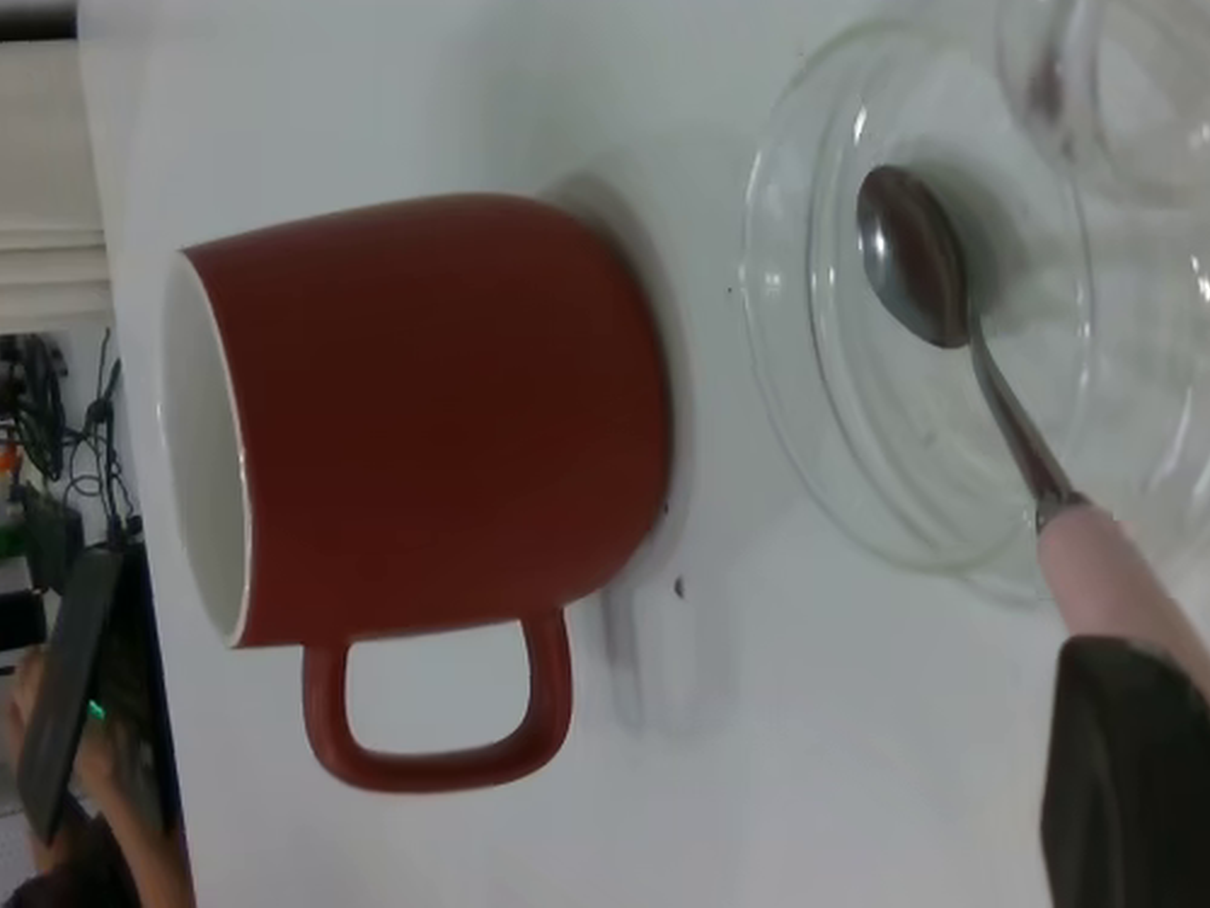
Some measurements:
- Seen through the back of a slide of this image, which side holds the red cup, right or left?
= right
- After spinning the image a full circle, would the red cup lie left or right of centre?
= left
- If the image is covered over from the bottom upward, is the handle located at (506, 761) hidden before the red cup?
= yes
